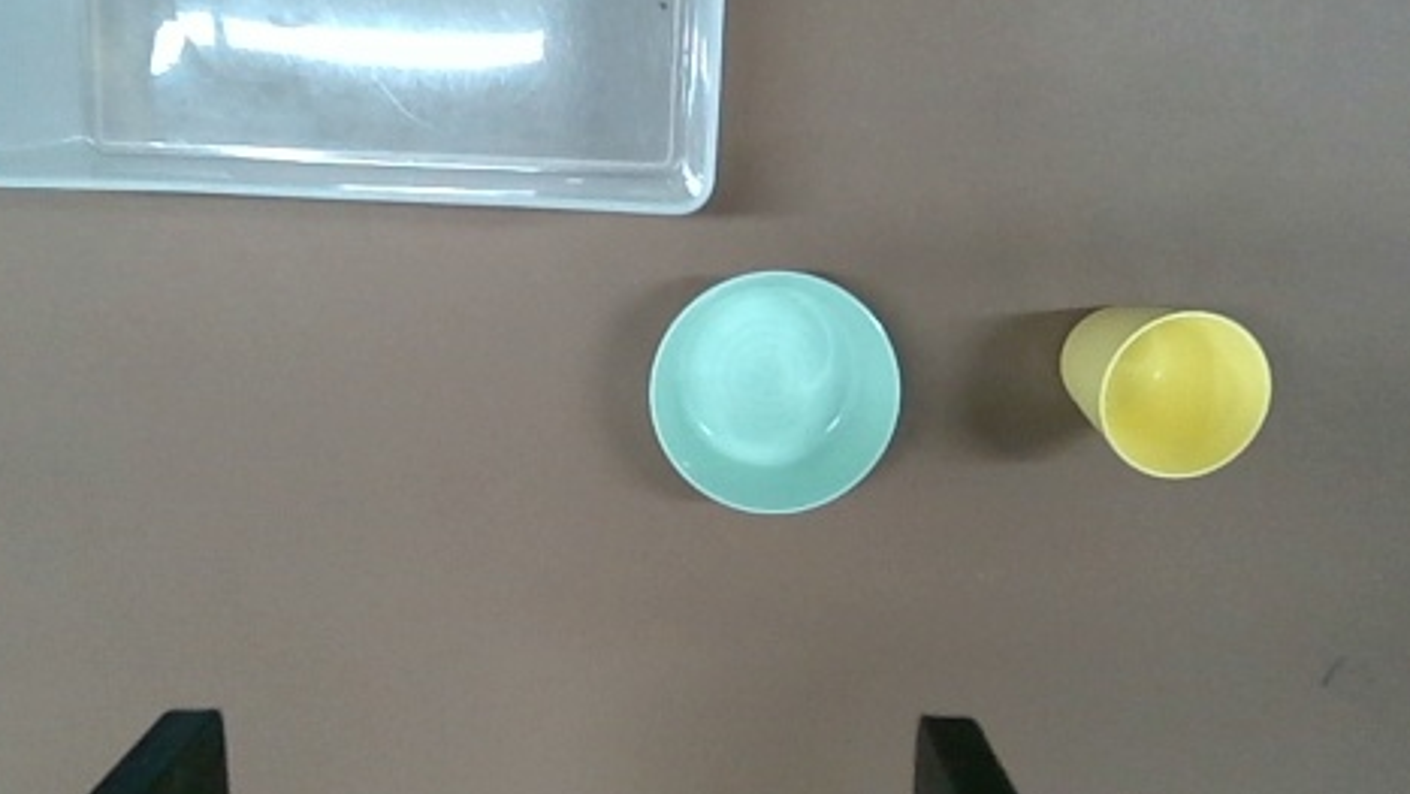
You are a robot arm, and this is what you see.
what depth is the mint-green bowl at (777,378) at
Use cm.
60.5cm

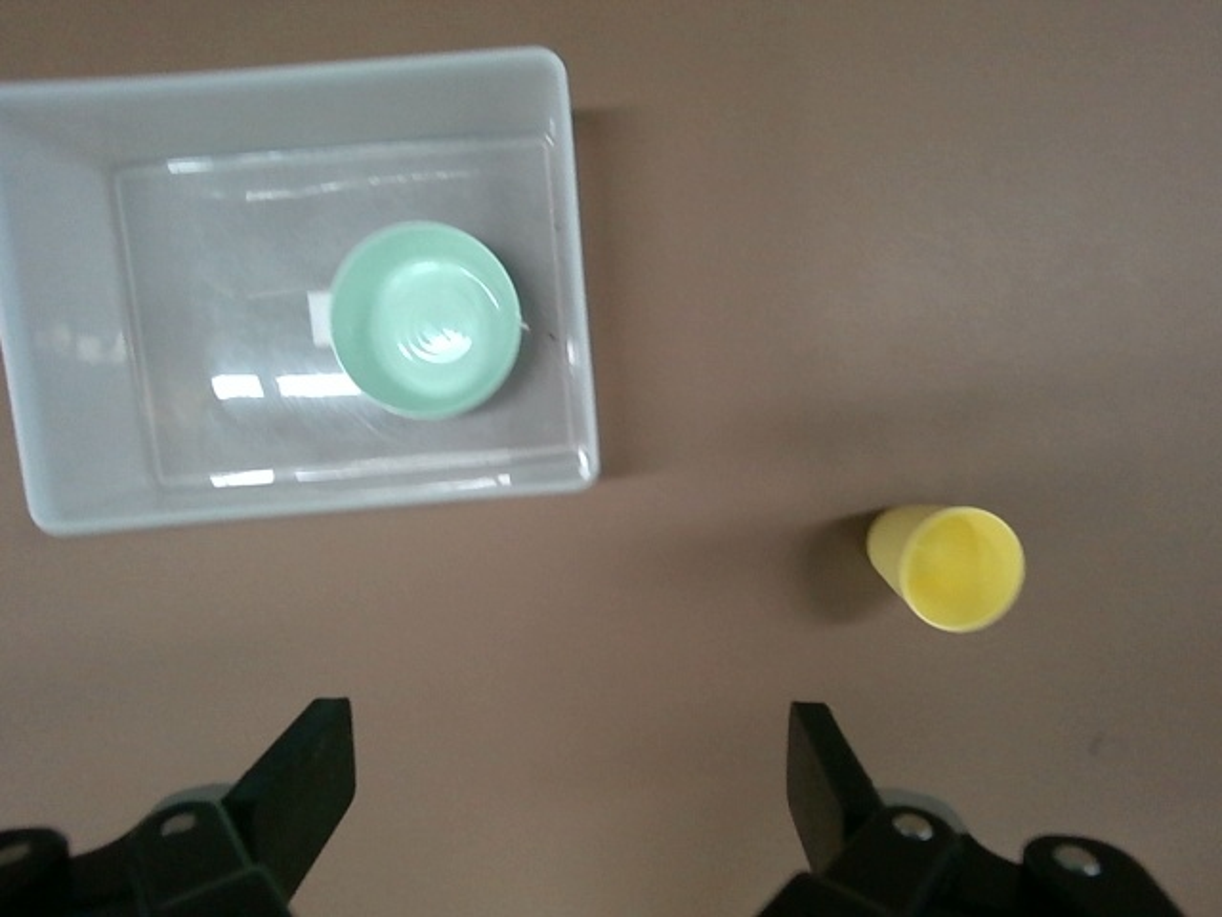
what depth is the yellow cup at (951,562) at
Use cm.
49.8cm

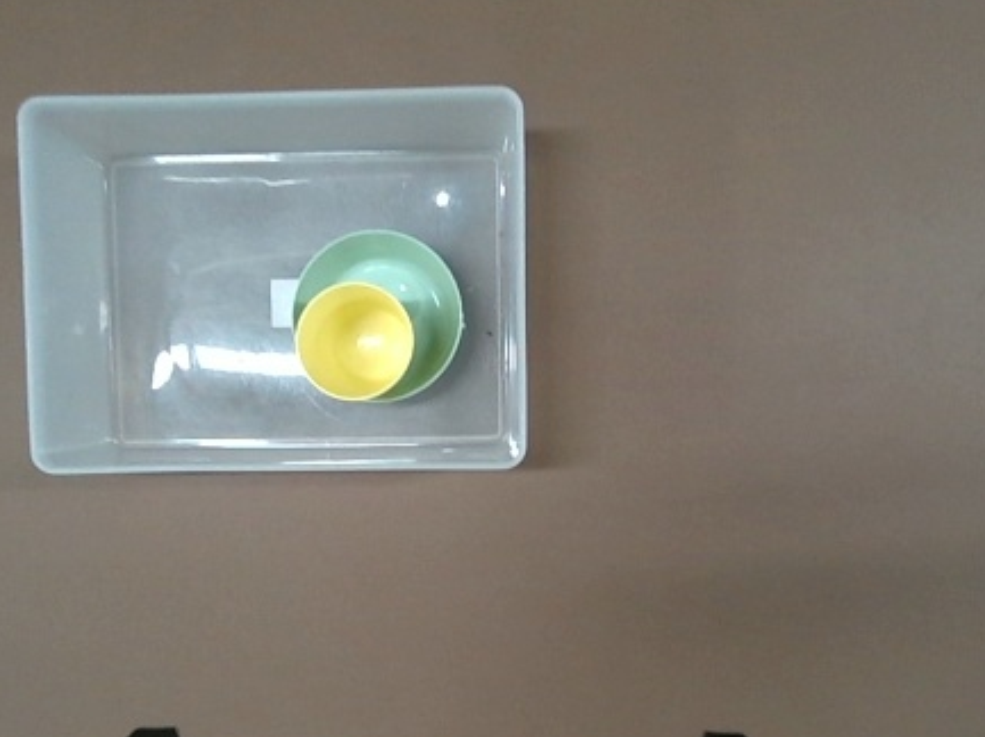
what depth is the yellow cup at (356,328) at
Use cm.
58.6cm

